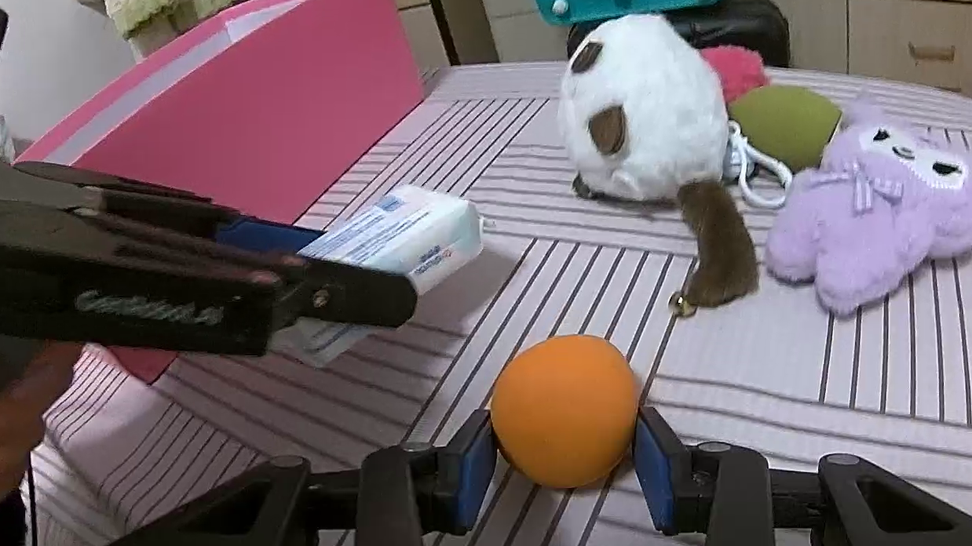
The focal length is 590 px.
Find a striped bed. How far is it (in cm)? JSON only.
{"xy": [808, 377], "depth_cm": 17.0}
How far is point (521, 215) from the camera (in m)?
0.265
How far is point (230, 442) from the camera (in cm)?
19.5
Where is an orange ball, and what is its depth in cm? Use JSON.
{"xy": [564, 410], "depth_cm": 13.1}
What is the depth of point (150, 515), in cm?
17.2
